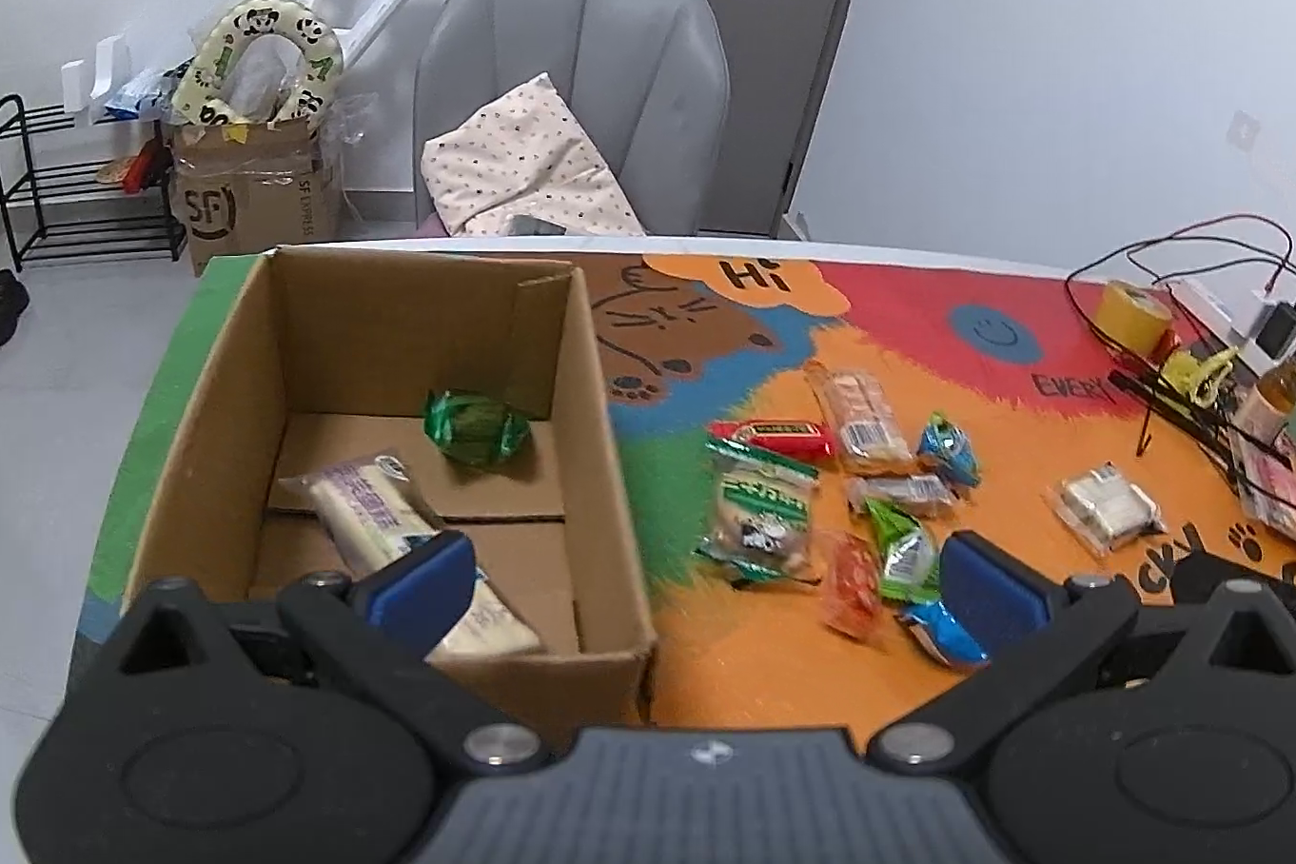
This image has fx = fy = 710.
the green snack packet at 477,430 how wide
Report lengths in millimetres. 33 millimetres.
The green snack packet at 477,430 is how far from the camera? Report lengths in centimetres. 30.9 centimetres.
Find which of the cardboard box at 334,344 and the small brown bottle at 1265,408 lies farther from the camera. The small brown bottle.
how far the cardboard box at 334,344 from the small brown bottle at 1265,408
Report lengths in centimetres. 73.4 centimetres.
